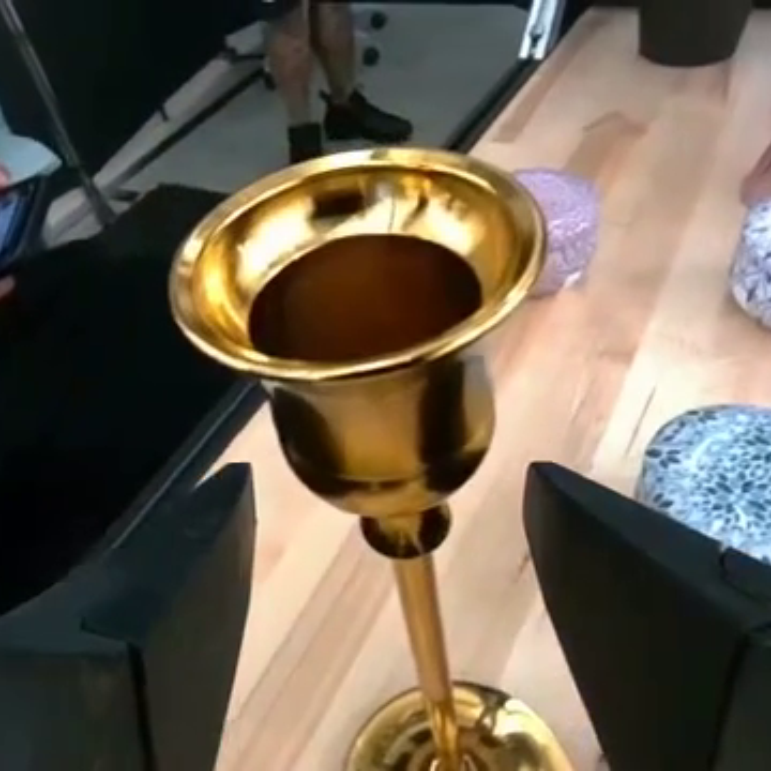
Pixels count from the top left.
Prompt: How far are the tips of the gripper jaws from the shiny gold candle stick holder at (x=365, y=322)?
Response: 0.032 m

